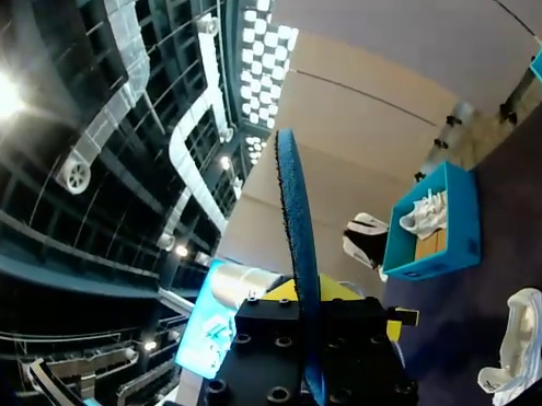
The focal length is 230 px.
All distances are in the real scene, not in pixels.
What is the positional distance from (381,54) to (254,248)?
1920mm

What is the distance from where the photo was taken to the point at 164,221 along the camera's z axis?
18.736 feet

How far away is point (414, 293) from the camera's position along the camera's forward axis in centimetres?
68.9

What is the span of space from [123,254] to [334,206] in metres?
5.42

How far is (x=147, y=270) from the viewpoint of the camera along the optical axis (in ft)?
19.59

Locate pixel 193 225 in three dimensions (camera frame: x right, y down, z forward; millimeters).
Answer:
(-2403, 710, 6800)

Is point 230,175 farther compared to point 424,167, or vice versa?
point 230,175

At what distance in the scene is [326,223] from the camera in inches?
87.95

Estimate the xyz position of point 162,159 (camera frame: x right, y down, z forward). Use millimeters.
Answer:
(-2743, -1033, 5248)

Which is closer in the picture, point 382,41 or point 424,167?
point 382,41

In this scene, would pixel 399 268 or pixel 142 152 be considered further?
pixel 142 152

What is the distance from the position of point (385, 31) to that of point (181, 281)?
26.256 feet

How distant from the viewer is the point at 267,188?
235.5cm

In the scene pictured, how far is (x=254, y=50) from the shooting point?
5185 mm

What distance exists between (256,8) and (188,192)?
5187 millimetres

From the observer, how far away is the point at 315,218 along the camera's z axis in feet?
7.40

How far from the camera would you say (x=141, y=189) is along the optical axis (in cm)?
495.5

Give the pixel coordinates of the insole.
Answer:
[297,252]
